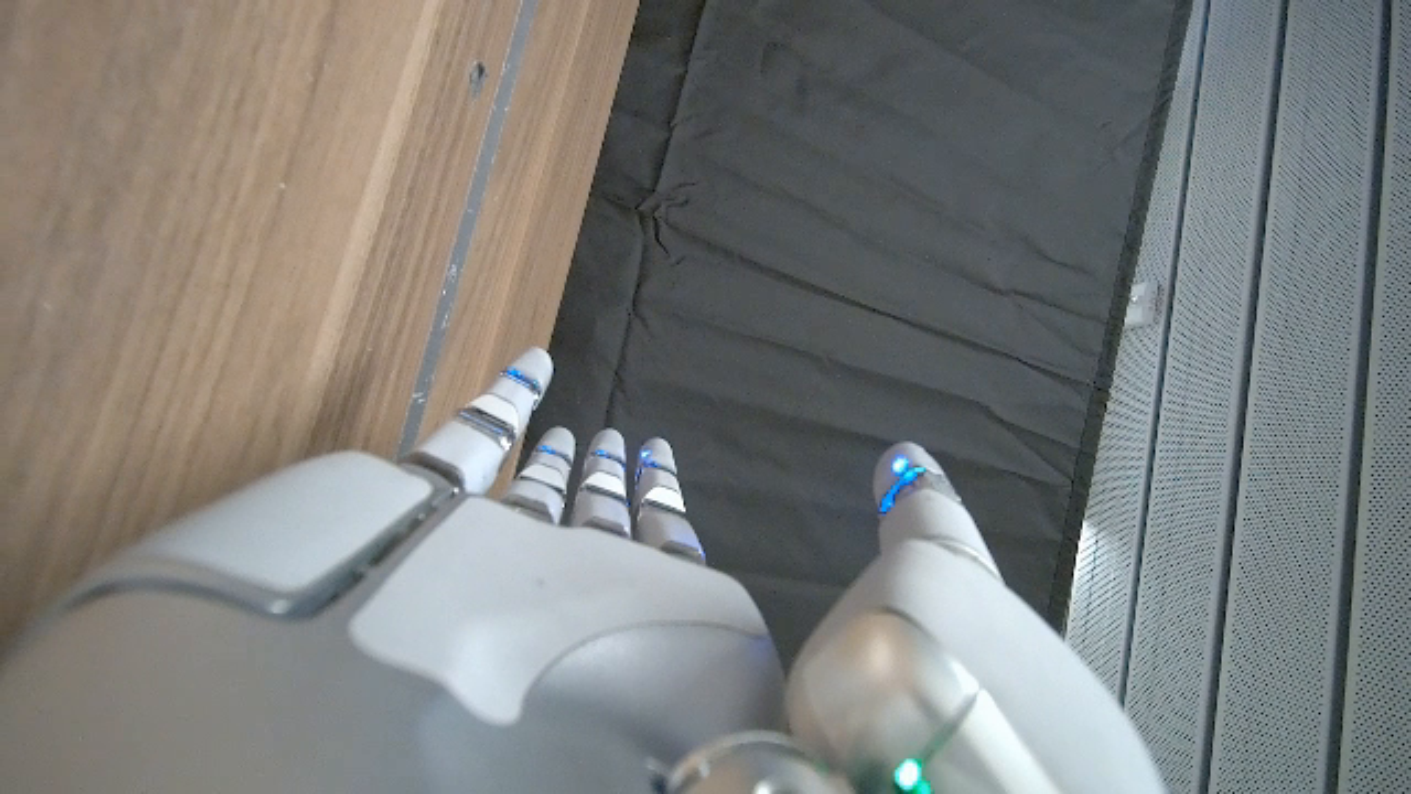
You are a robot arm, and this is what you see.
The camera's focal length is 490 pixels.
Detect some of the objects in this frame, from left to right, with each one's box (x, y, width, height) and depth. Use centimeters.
1. wooden panel: [421, 0, 216, 437]; 34.5 cm
2. grey perforated metal panel: [1065, 2, 141, 693]; 133.8 cm
3. grey perforated metal panel: [1127, 0, 156, 792]; 117.5 cm

